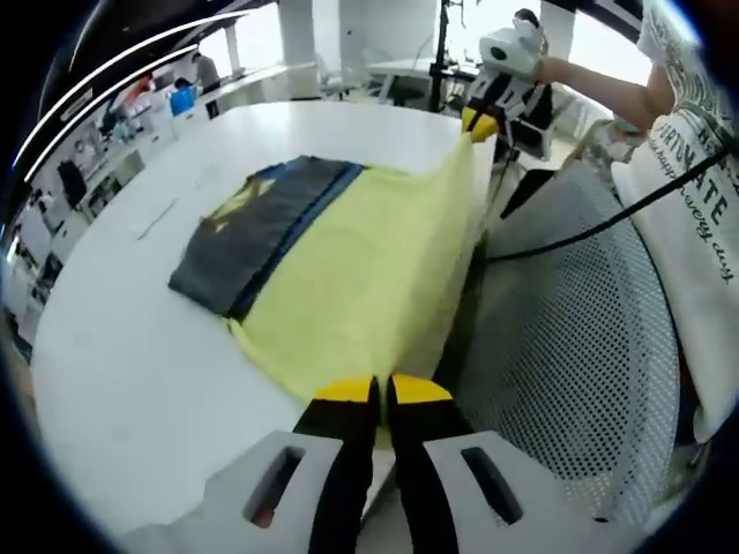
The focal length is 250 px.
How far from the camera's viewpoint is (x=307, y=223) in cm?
30.6

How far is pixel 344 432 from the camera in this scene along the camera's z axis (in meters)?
0.067

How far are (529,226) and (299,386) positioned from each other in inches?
10.36

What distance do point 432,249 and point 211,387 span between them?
242 mm

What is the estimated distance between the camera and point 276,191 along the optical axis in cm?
35.2

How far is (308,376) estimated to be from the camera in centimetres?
19.5

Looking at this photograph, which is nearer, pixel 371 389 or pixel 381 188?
pixel 371 389

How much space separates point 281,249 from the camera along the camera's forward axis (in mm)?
279

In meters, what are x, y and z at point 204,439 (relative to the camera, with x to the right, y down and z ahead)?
(-0.168, 0.161, 0.147)

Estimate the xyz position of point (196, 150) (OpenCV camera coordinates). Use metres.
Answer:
(-0.582, -0.385, 0.544)

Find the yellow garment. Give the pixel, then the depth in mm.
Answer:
[358, 289], 250 mm

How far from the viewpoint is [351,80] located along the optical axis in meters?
2.676

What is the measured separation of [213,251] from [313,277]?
0.158m

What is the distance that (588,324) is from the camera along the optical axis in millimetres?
99

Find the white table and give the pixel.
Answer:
(139, 346)

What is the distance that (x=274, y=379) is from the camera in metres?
0.193

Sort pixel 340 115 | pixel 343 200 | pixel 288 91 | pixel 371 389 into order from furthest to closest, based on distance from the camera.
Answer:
pixel 288 91, pixel 340 115, pixel 343 200, pixel 371 389

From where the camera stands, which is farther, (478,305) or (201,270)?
(201,270)

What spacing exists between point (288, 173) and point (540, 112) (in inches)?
66.10
